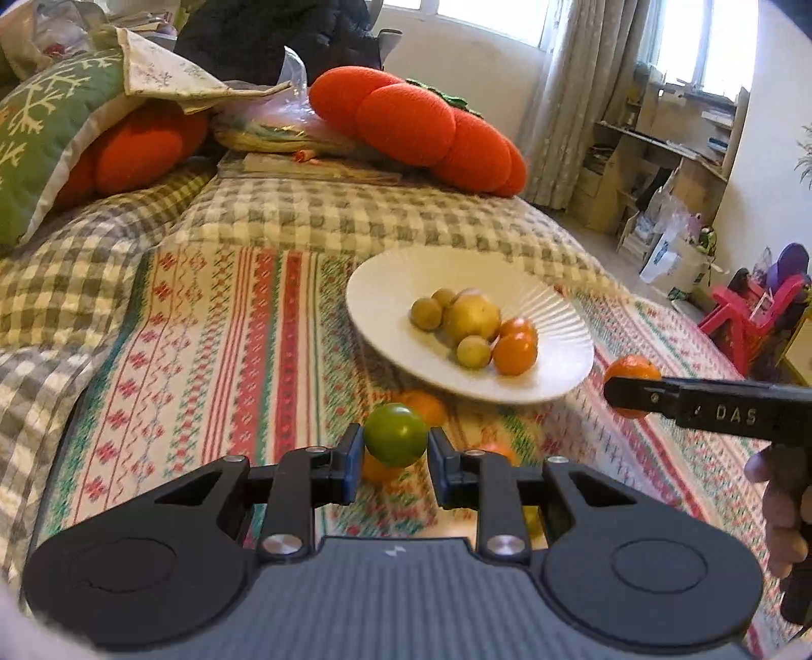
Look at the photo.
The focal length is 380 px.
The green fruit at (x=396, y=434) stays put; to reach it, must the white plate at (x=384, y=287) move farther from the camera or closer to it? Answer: closer
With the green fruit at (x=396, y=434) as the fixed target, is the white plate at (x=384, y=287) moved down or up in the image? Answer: down
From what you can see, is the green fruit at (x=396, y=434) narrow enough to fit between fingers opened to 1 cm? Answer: nope
